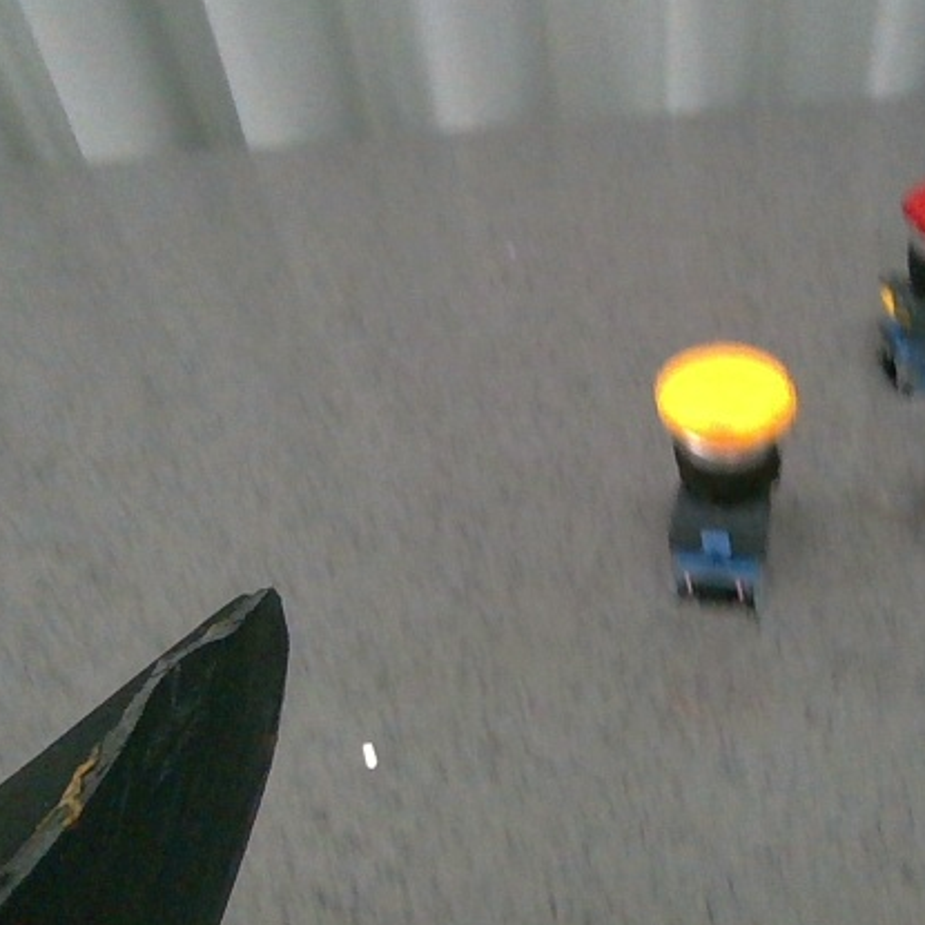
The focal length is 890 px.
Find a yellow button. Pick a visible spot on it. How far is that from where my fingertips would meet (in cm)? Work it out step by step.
Where the fingertips would meet: pixel (634, 611), depth ≈ 10.2 cm
Yellow button: pixel (727, 400), depth ≈ 24.2 cm
Ahead = object depth − fingertip depth = 24.2 − 10.2 = 14.0 cm
Right of the fingertips ≈ 3.8 cm
Down from the fingertips ≈ -2.8 cm
Total distance = √(ahead² + right² + down²) = √(14.0² + 3.8² + (-2.8)²) = 14.8 cm
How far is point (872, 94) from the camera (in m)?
0.607
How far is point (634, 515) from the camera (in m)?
0.313
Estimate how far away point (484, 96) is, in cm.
61.7
